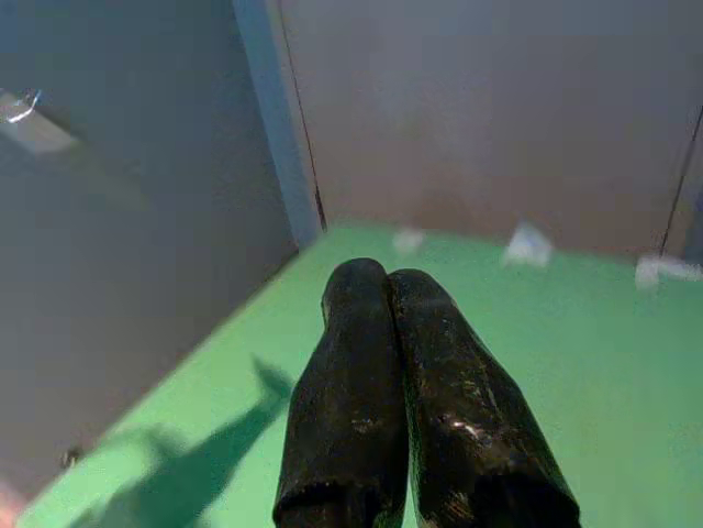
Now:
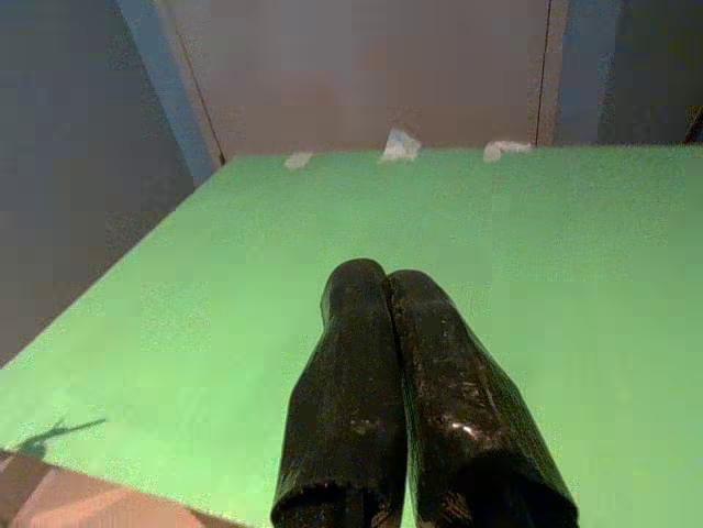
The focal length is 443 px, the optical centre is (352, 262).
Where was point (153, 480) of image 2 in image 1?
out of view
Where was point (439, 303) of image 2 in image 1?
on the gripper
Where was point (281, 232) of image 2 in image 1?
hidden
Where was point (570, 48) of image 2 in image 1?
out of view
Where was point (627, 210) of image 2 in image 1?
out of view
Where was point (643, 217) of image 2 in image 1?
out of view
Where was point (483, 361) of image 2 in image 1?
on the gripper
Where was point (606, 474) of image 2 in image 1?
out of view
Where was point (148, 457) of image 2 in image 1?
out of view
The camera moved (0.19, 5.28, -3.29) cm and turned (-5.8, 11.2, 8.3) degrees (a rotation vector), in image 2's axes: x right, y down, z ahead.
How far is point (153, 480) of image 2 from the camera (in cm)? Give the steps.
Same point in image 1: out of view, so can't triangulate
Depth ~ 26.1 cm
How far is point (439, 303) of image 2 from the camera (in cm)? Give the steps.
Same point in image 1: it moves with the camera, so can't triangulate
Depth ~ 7.7 cm
